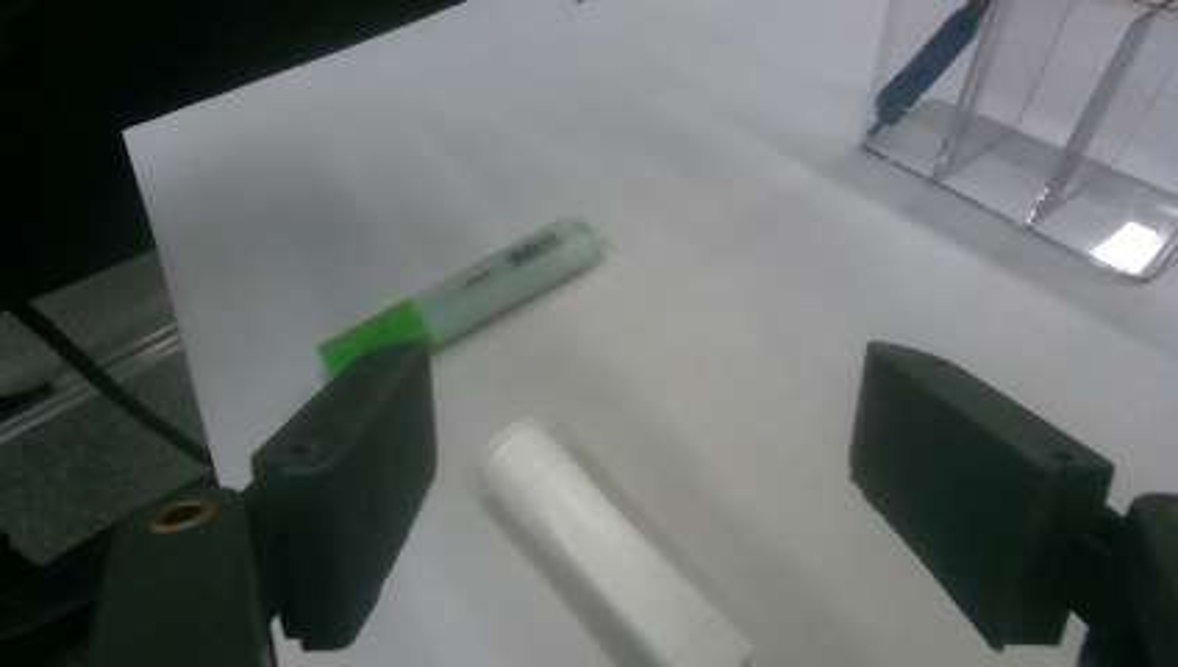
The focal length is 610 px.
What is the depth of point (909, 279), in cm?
23.0
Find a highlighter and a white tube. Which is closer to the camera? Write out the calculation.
Highlighter: at (545, 257), depth: about 24.5 cm
White tube: at (682, 635), depth: about 14.4 cm
Depths: 14.4 < 24.5
Answer: white tube
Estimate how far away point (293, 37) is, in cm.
100.5
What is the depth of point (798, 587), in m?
0.166
